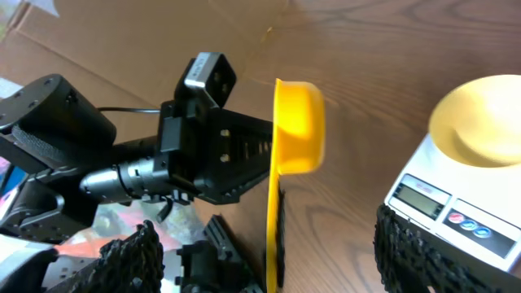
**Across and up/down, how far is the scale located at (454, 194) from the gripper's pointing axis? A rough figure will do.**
right by 26 cm / down by 13 cm

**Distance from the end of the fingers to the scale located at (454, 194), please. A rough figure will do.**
about 36 cm

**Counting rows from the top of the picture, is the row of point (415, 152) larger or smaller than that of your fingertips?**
smaller

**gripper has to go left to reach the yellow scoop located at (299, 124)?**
nope

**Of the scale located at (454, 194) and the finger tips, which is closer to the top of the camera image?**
the scale located at (454, 194)

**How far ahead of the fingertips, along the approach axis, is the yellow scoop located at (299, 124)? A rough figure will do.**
about 8 cm

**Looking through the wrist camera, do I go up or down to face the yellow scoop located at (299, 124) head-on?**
up

